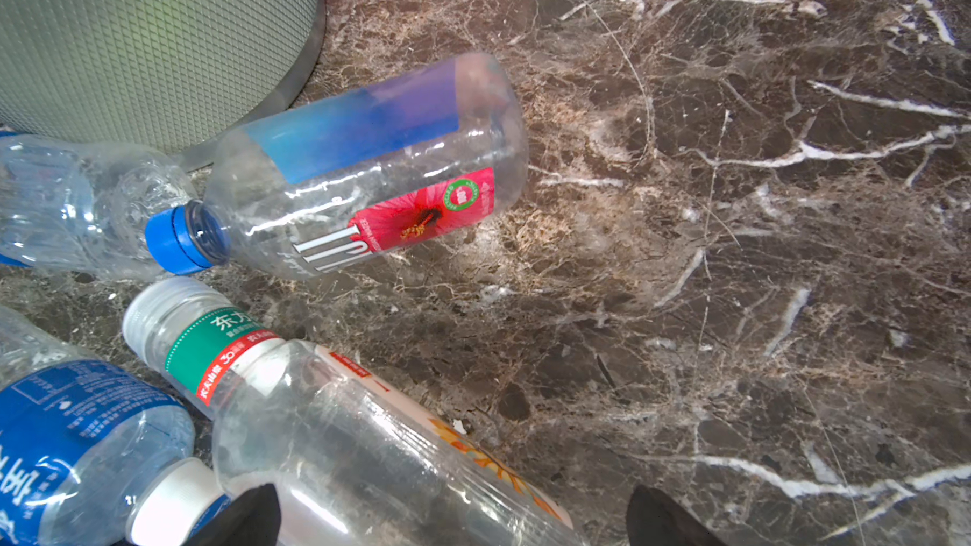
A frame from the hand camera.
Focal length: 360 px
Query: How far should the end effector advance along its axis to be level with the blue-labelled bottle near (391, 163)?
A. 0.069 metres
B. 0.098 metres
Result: B.
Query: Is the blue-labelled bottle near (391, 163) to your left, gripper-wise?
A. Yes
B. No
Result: A.
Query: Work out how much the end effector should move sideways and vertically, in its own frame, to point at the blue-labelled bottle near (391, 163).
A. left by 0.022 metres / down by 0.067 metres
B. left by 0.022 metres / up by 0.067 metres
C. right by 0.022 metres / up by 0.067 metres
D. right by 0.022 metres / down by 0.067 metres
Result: B.
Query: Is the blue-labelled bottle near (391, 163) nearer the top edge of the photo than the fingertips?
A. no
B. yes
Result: B.
